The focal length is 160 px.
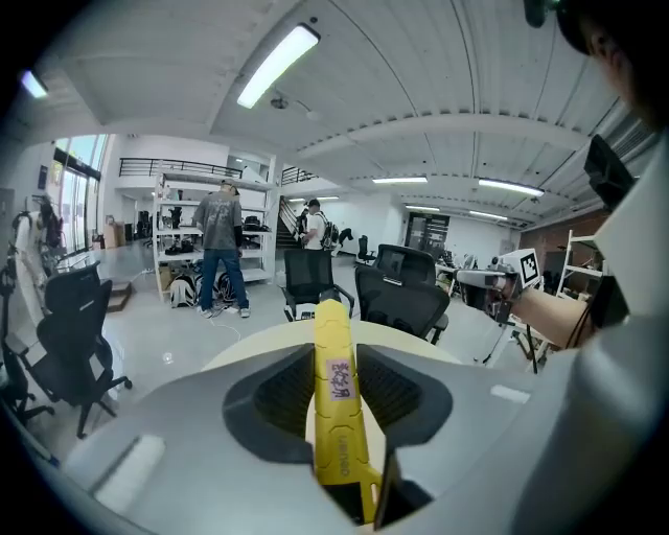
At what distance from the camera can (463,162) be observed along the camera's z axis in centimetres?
212.0

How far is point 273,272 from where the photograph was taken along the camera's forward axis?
11.014 ft

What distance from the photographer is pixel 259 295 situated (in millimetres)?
2558

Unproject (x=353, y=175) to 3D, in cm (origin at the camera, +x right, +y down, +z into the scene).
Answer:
(59.7, -264.5, 414.7)

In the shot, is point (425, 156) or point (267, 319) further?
point (425, 156)

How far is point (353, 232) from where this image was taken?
19.178ft

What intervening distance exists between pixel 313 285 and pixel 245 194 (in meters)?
7.570

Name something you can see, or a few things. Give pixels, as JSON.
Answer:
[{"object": "knife", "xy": [336, 387]}]

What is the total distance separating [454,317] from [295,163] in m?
4.769

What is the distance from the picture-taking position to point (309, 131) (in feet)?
7.410

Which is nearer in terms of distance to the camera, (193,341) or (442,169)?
(193,341)

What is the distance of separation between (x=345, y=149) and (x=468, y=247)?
5.159 metres

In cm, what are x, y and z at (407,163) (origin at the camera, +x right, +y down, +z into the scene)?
(162.1, -226.7, 291.0)

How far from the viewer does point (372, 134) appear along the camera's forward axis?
193.7cm

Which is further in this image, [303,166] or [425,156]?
[303,166]

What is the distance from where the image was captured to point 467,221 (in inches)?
174.76

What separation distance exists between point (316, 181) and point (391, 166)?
2.988 m

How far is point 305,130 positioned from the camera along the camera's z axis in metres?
2.225
